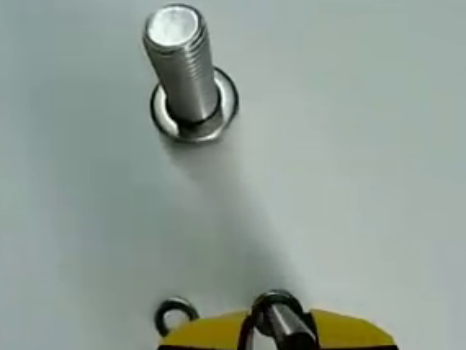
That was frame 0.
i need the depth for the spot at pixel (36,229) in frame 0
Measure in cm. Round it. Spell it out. Fifteen centimetres
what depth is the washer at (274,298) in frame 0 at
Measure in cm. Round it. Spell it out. Thirteen centimetres
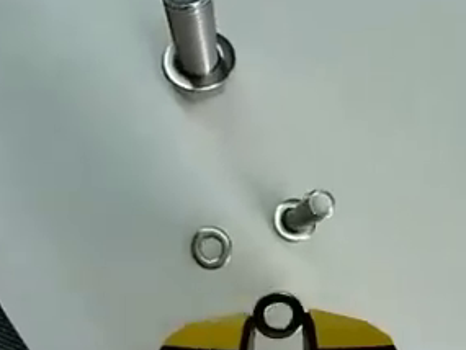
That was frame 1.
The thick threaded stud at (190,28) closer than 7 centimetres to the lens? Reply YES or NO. NO
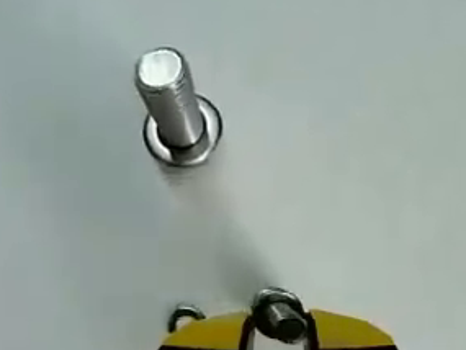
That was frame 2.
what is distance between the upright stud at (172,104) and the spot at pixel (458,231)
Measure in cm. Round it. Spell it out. Sixteen centimetres
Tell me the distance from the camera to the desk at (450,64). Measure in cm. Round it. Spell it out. Nineteen centimetres
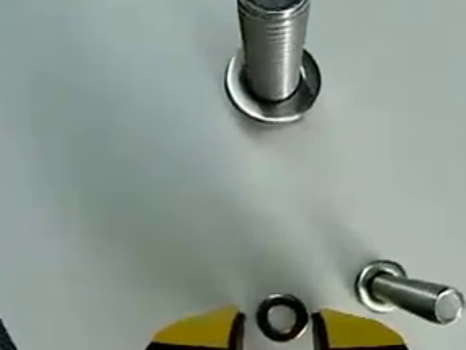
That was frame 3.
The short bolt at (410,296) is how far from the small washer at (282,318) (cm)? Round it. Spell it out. Six centimetres
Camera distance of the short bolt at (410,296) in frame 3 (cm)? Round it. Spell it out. Eight centimetres
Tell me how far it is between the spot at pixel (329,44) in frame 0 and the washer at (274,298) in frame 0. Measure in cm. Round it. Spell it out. Thirteen centimetres
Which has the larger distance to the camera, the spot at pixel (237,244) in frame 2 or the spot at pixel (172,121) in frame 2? The spot at pixel (237,244) in frame 2
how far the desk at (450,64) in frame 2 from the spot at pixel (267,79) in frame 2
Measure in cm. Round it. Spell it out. Twelve centimetres
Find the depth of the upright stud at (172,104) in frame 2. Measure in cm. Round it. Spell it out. Twelve centimetres
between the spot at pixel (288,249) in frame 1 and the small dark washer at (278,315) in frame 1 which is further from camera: The spot at pixel (288,249) in frame 1
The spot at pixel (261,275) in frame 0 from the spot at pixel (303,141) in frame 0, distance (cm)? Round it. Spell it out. Six centimetres
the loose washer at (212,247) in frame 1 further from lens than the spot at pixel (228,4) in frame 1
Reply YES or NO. NO
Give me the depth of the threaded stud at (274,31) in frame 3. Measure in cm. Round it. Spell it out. Nine centimetres
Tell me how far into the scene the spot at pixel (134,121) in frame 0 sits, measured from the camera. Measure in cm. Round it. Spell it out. Sixteen centimetres
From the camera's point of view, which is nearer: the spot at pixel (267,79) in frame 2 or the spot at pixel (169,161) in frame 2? The spot at pixel (169,161) in frame 2
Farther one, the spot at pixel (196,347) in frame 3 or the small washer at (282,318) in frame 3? The small washer at (282,318) in frame 3
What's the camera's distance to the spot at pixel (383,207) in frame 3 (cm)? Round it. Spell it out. Thirteen centimetres
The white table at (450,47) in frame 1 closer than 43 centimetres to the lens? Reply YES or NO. YES
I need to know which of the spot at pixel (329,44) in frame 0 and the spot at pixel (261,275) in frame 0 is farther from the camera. The spot at pixel (329,44) in frame 0
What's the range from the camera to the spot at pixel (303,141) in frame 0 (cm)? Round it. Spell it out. Fifteen centimetres
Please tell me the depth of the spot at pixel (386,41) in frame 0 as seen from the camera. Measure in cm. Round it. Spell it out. Seventeen centimetres
